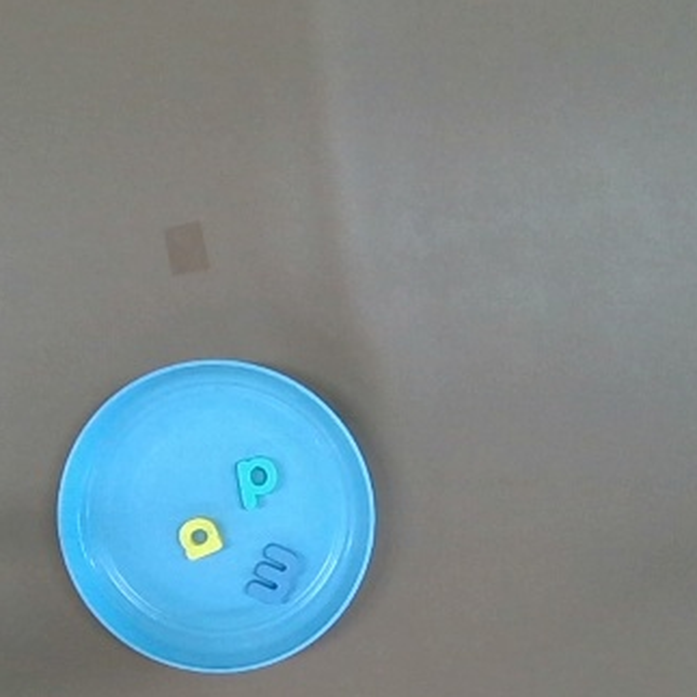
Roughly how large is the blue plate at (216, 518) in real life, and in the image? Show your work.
Physical size ≈ 19.8 cm
Edges: (59, 516), (374, 516)
Size in pixels = 374 − 59 = 315 px
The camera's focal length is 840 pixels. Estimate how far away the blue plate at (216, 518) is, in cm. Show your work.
Depth = focal length × physical size ÷ size in pixels = 840 × 19.8 ÷ 315 = 52.8 cm
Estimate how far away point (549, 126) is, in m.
0.513
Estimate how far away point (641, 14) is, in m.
0.504
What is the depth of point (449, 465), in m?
0.539
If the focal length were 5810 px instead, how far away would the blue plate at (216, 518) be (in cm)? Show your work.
Depth = focal length × physical size ÷ size in pixels = 5810 × 19.8 ÷ 315 = 365.2 cm
